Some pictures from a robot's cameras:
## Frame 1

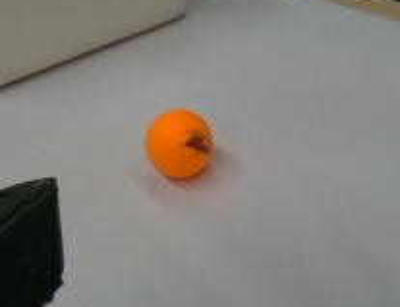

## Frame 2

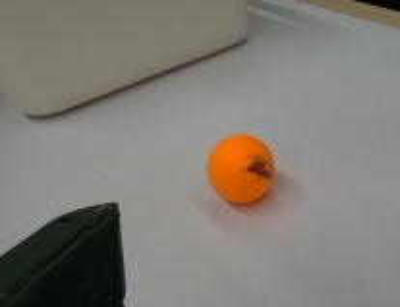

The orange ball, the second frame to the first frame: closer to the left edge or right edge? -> Left edge.
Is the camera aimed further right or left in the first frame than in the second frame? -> Right.
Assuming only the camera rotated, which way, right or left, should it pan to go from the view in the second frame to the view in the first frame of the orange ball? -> Right.
